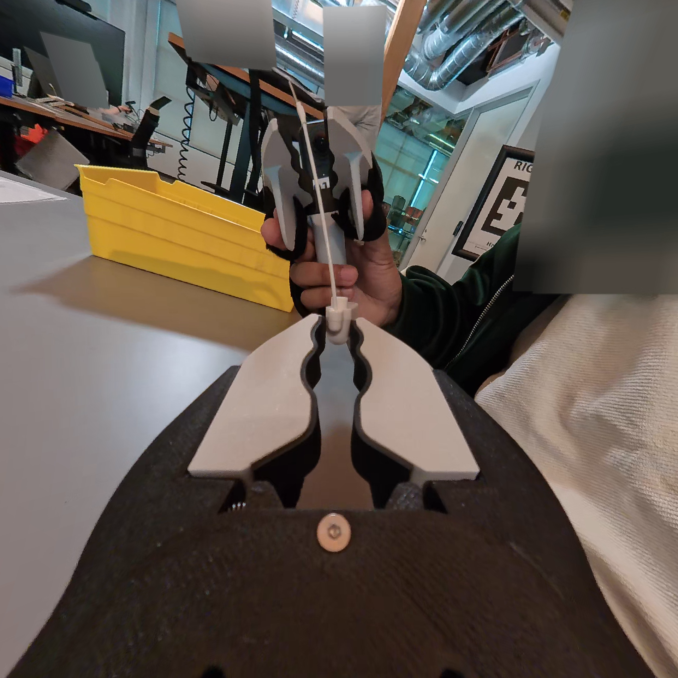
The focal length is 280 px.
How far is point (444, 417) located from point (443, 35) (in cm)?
411.9

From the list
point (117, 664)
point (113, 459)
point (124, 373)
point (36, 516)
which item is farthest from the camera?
point (124, 373)

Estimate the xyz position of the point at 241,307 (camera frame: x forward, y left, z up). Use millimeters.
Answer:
(395, 136, 43)

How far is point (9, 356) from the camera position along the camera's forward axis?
19.6 centimetres

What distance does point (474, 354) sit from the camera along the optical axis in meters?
0.336

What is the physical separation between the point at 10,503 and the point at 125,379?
3.80 inches

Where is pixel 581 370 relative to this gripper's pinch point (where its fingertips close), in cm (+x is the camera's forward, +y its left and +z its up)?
(8.0, -19.2, -3.5)

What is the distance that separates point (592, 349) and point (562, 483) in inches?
4.14

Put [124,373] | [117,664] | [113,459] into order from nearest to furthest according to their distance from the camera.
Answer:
[117,664] < [113,459] < [124,373]

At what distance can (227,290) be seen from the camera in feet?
1.340

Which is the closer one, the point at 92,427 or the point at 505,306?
the point at 92,427

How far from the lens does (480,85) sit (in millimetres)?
3299

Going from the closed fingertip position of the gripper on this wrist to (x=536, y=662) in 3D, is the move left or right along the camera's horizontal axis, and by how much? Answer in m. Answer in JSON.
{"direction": "right", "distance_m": 0.027}

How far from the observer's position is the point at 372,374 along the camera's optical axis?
3.56 inches

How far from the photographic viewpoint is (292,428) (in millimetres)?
73

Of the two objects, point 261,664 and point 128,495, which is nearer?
point 261,664

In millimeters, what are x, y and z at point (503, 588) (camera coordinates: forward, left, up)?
(44, -25, -38)

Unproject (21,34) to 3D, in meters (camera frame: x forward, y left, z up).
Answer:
(3.830, 4.282, 4.106)

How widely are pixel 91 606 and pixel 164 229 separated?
0.400 meters

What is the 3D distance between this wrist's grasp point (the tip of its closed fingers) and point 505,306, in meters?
0.249

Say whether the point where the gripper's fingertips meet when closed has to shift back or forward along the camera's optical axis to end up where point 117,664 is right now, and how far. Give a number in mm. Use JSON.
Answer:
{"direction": "back", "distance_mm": 107}

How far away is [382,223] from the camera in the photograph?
21.6cm

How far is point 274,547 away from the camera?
1.89 inches

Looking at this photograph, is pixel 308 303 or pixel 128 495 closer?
pixel 128 495

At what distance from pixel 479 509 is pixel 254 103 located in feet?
5.831

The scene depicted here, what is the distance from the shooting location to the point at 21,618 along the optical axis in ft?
0.341

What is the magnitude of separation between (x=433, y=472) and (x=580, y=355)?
9.33 inches
